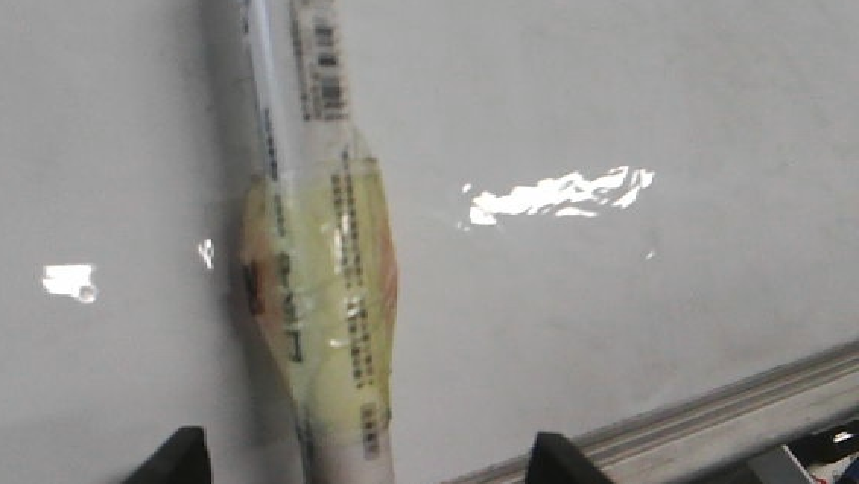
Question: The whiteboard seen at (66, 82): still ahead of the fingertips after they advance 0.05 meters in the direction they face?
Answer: nope

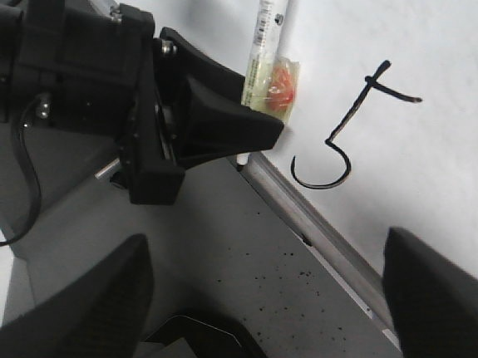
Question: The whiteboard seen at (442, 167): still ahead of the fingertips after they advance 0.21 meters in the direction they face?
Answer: nope

